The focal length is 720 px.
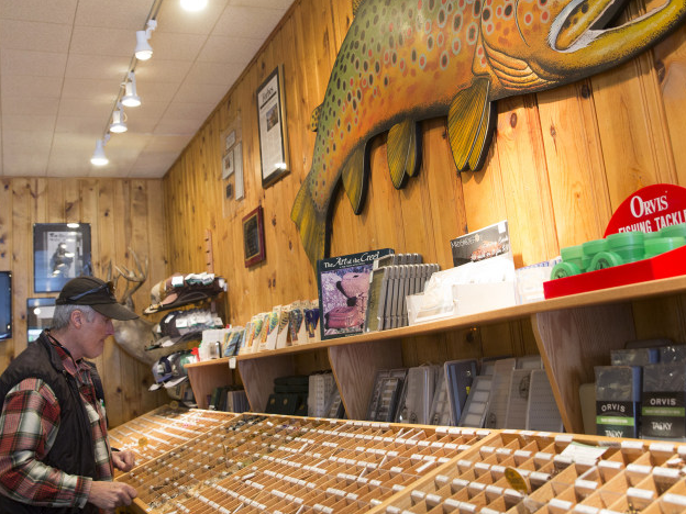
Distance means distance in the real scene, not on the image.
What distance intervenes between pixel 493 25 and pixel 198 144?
14.7ft

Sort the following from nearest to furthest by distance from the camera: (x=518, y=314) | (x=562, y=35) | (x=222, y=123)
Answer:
(x=518, y=314) < (x=562, y=35) < (x=222, y=123)

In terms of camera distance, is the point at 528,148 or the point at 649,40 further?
the point at 528,148

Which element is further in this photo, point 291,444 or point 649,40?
point 291,444

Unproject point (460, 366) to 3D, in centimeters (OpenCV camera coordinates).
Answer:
(38, 36, 234)

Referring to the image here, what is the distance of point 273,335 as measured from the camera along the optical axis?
12.1 ft

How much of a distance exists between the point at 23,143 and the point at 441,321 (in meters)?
5.31

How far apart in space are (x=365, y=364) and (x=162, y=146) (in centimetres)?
447

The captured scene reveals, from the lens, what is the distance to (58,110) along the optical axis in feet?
18.4

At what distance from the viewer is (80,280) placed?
2.83m

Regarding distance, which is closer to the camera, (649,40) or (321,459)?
(649,40)

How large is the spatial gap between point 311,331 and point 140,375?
4493mm

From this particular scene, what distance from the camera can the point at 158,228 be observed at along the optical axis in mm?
7737

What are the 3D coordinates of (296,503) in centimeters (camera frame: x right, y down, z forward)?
(-12, 65, 193)

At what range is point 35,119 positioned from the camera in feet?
18.9

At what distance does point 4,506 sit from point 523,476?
187 cm

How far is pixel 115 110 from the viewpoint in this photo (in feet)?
17.7

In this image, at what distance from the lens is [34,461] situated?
2383 mm

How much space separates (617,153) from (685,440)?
832 millimetres

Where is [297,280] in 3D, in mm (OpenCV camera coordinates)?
(-264, 137, 4247)

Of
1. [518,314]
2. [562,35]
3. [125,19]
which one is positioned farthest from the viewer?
[125,19]

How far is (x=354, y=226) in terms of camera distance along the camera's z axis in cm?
346

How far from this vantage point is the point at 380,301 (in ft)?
8.30
